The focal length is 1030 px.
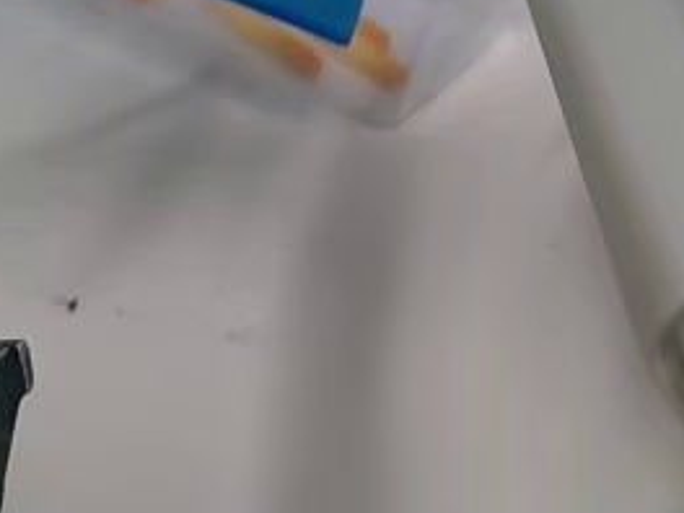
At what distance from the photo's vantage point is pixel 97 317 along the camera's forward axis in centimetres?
25.1

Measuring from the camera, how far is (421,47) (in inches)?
13.19

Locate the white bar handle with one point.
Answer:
(669,177)

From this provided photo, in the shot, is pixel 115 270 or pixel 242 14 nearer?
pixel 115 270

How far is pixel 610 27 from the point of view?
0.152 metres

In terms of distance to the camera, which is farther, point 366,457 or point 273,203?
point 273,203

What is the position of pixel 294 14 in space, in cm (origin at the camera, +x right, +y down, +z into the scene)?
(-1.4, -7.3, 31.3)

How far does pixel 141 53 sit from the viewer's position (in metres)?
0.361

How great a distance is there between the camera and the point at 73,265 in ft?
0.873

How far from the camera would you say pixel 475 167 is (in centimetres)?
33.5

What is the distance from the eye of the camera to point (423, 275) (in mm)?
285

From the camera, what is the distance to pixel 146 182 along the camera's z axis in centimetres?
30.1

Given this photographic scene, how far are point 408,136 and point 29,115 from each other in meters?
0.122

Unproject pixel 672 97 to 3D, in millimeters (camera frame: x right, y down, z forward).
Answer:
(42, -20, 131)

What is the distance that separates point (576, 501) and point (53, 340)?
127 millimetres

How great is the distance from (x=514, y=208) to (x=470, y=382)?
8.5 cm

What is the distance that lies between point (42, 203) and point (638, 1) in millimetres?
185
